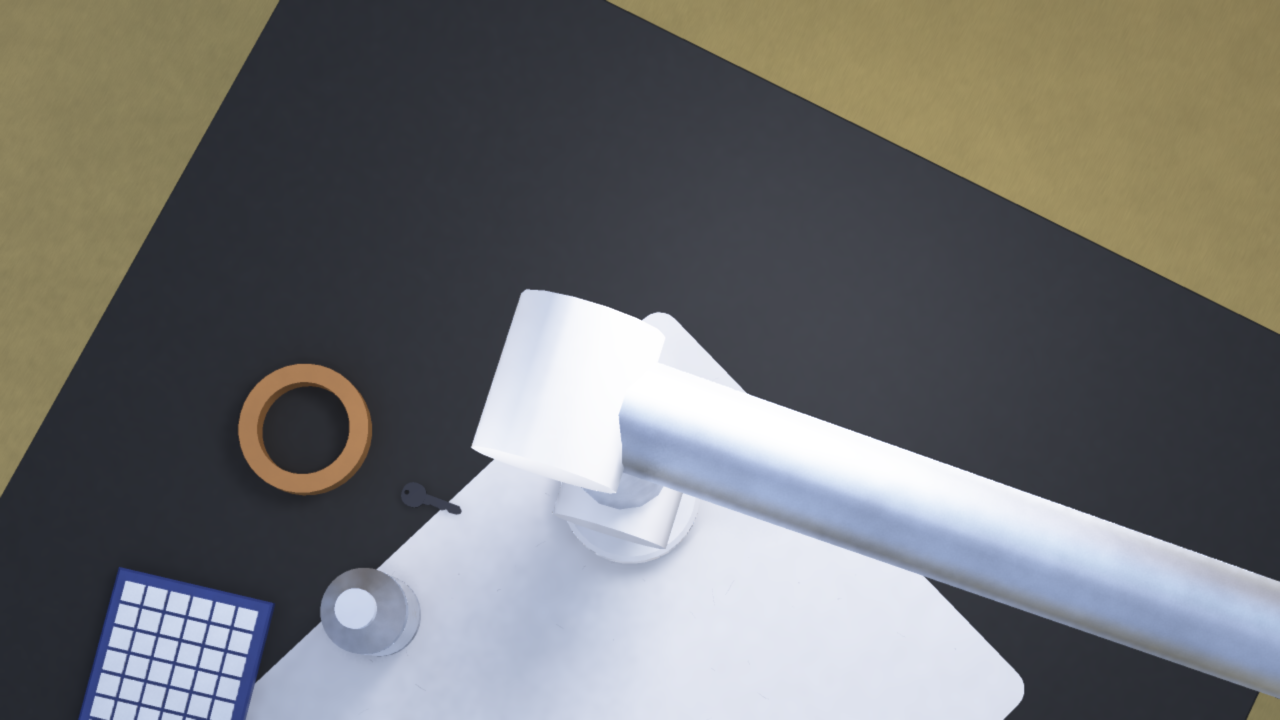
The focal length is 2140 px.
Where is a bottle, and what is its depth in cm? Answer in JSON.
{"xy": [370, 612], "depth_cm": 160.0}
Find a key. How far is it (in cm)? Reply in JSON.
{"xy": [422, 497], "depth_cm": 176.4}
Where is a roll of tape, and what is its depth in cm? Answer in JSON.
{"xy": [272, 393], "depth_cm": 175.8}
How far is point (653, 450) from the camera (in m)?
1.21
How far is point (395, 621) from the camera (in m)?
1.64
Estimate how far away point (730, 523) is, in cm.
176.3
